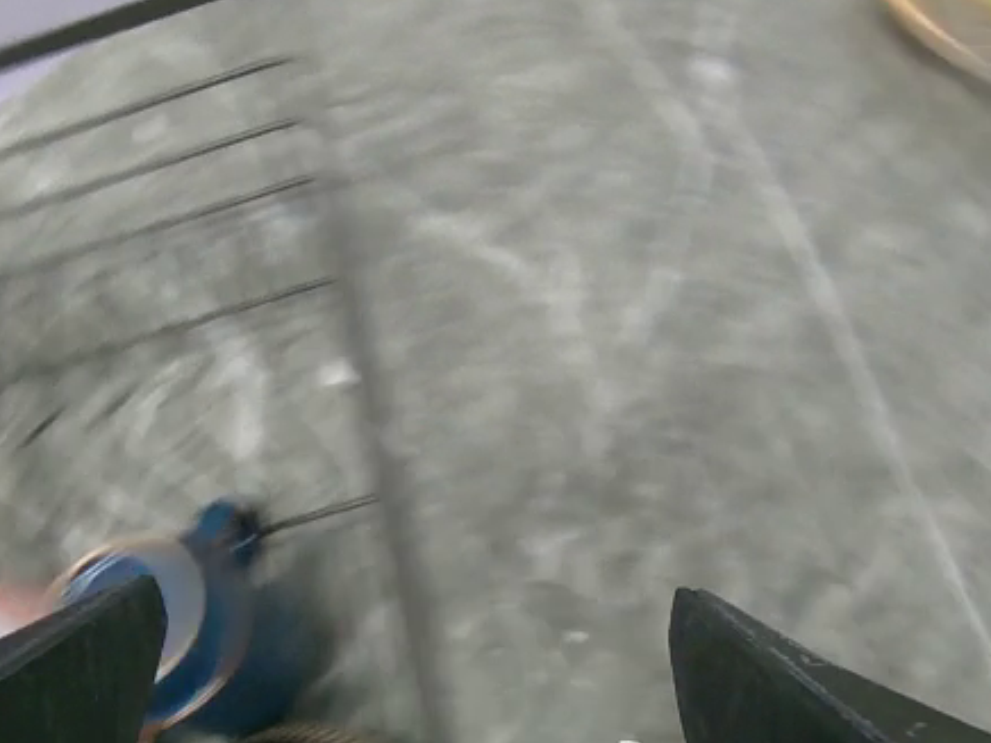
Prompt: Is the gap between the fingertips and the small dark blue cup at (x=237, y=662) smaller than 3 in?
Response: No.

